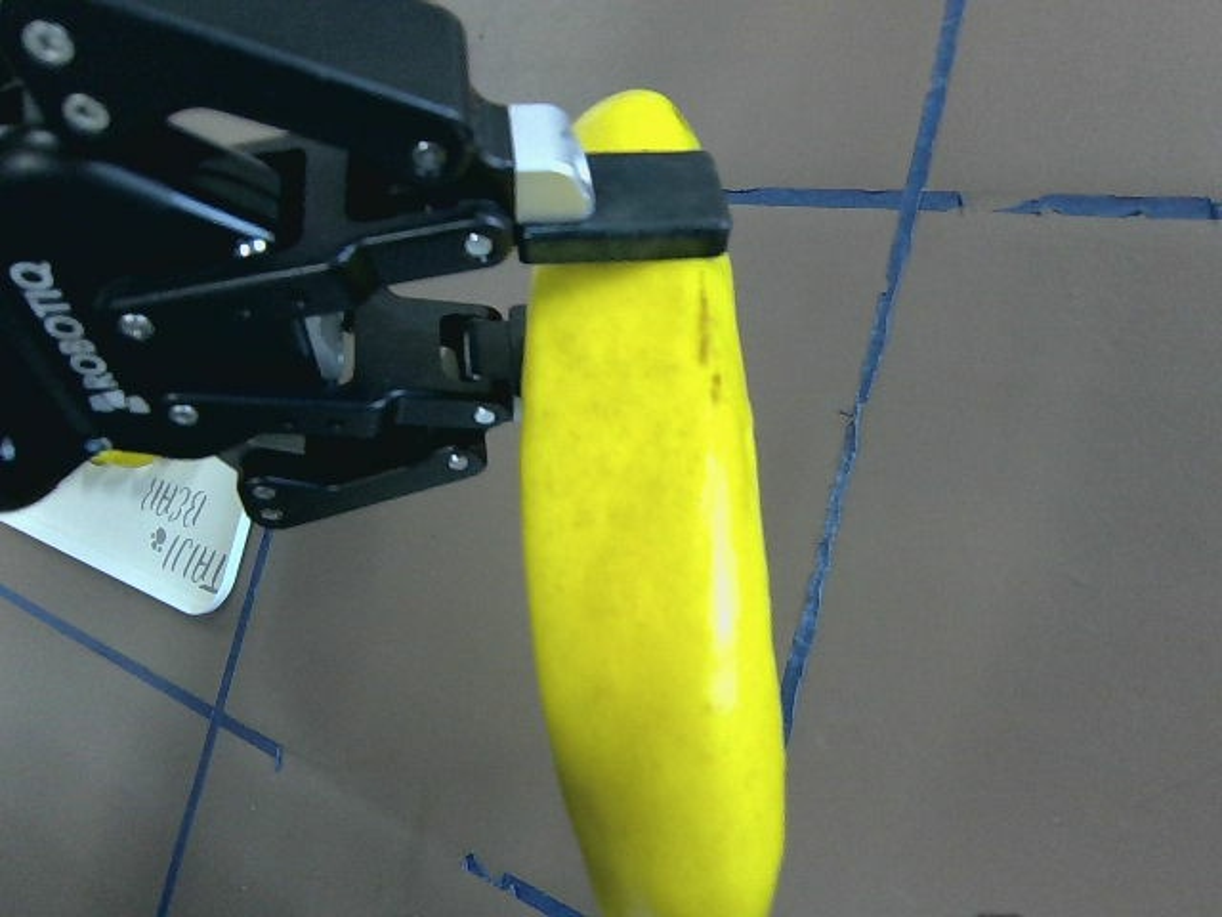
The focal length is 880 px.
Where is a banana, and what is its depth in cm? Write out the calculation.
Location: (642, 533)
Edges: (529, 603), (766, 580)
Size in pixels = √((766 − 529)² + (603 − 580)²) = 238 px
Real size ≈ 4.3 cm
Distance from the camera = focal length × real size ÷ size in pixels = 880 × 4.3 ÷ 238 = 15.9 cm
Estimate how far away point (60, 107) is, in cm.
12.9
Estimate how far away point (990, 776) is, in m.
0.374
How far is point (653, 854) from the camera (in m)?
0.152
